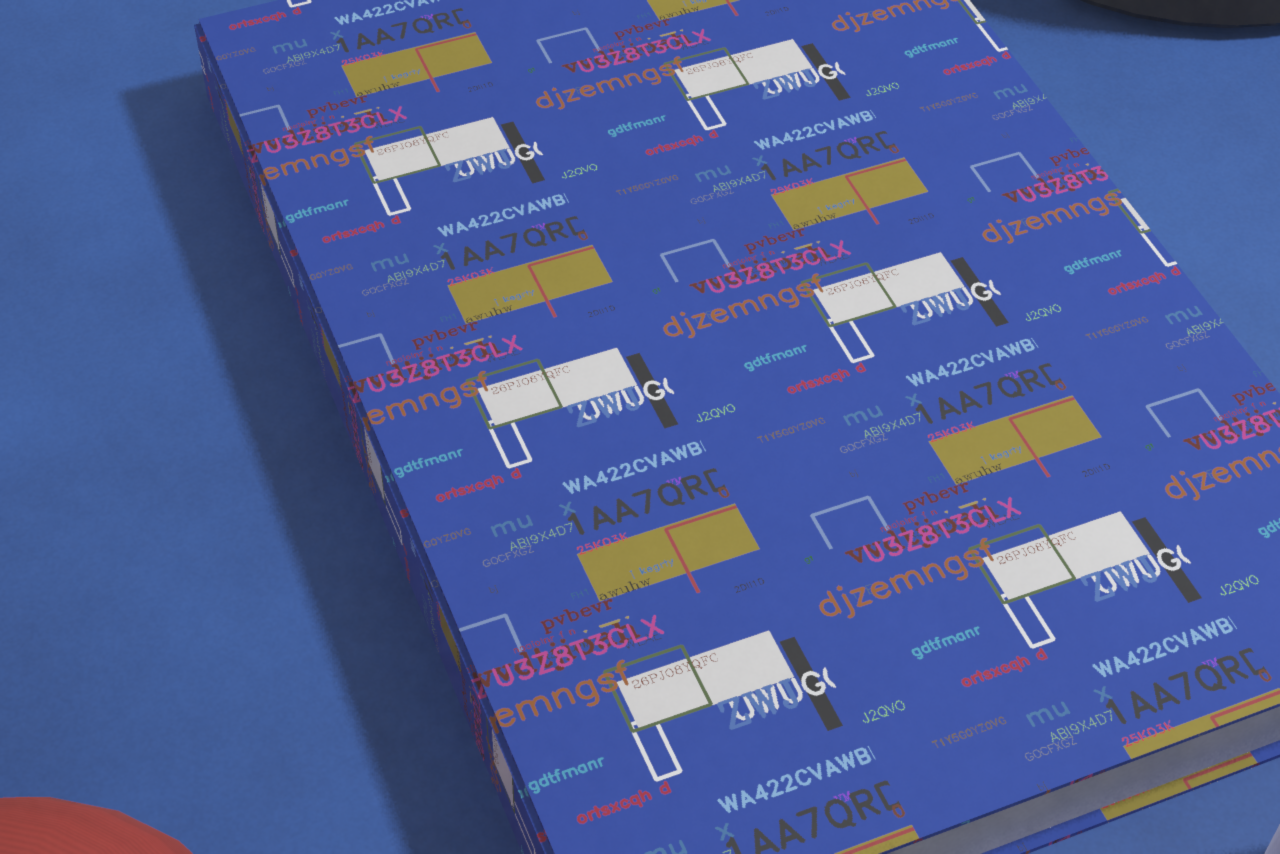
### Between pixel (x=299, y=160) and pixel (x=529, y=715), which is at greater depth?
Pixel (x=299, y=160)

### Can you measure pixel (x=243, y=841) to pixel (x=610, y=651)? Roughly is fine.
57 millimetres

### What is the true 3D distance from pixel (x=529, y=715) to pixel (x=299, y=160)? Roughly is fine.
114 millimetres

### distance from camera to pixel (x=288, y=165)? Roughly is fine.
345 millimetres

### Who's closer to the camera, pixel (x=243, y=841) or pixel (x=884, y=209)?
Pixel (x=243, y=841)

